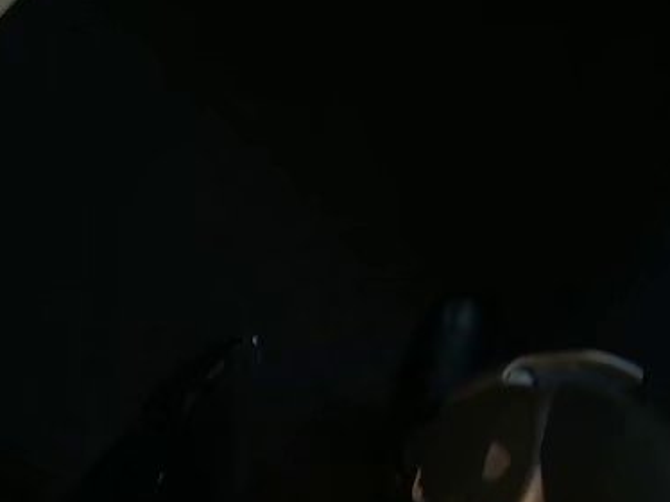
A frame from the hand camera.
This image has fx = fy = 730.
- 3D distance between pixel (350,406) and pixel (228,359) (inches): 20.5
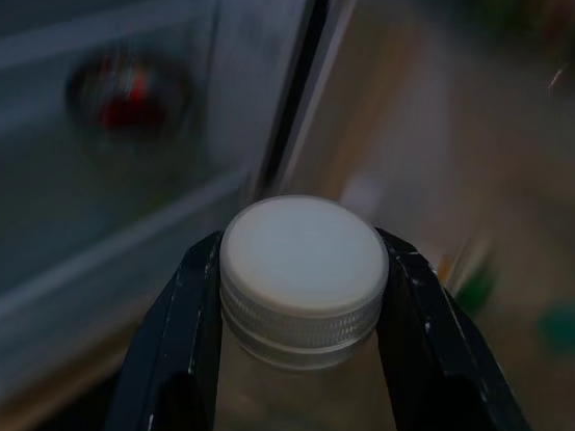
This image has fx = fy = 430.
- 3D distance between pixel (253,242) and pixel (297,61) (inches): 15.0
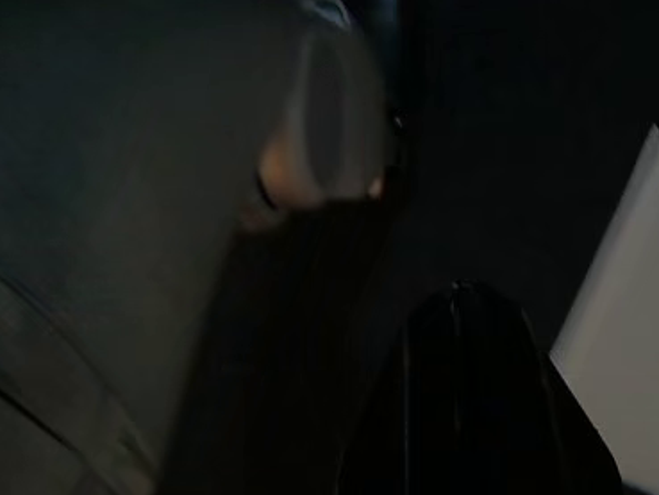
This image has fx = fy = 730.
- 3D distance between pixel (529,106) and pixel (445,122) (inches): 2.9
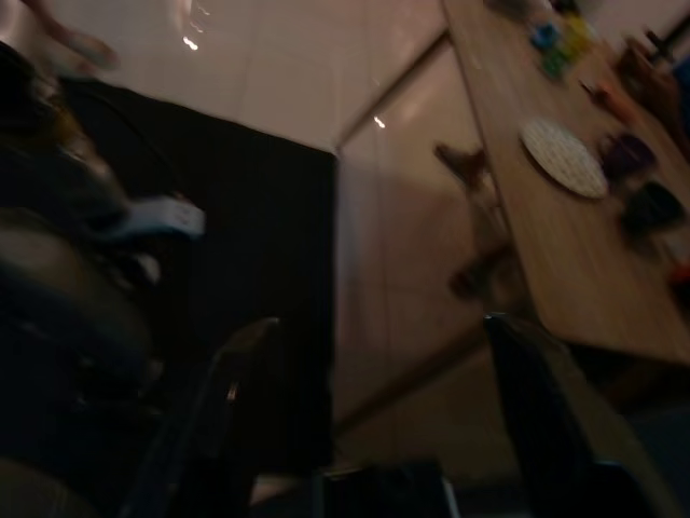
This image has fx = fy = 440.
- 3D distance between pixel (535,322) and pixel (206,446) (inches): 21.7
